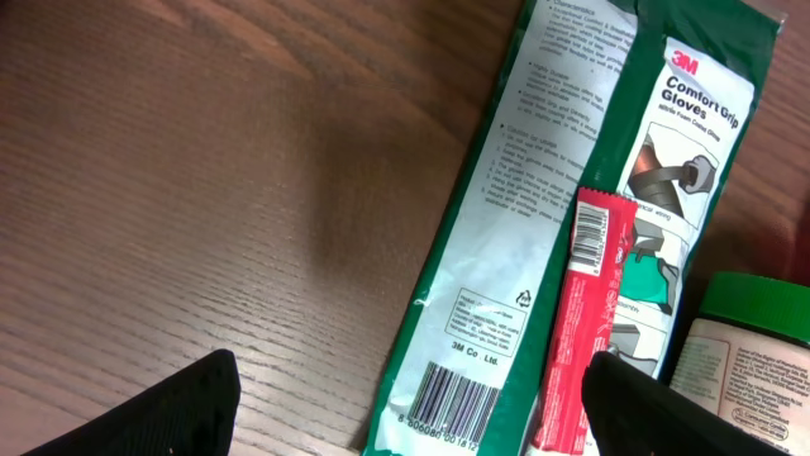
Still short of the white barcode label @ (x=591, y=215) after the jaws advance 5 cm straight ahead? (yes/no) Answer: Yes
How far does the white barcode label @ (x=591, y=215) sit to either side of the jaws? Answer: 9 cm to the right
